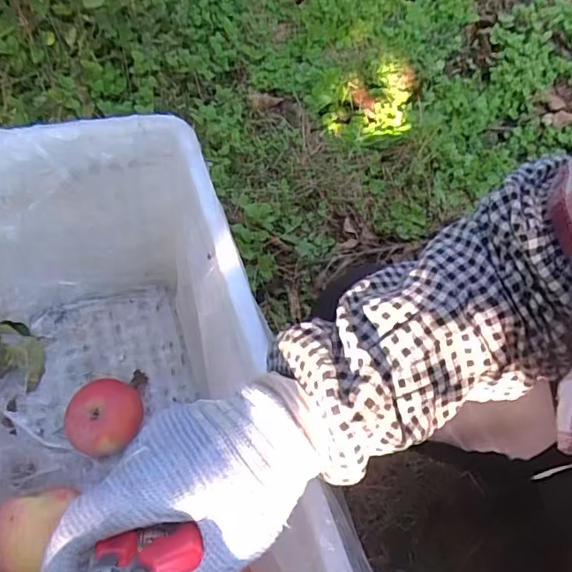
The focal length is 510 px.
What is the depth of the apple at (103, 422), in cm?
55.8
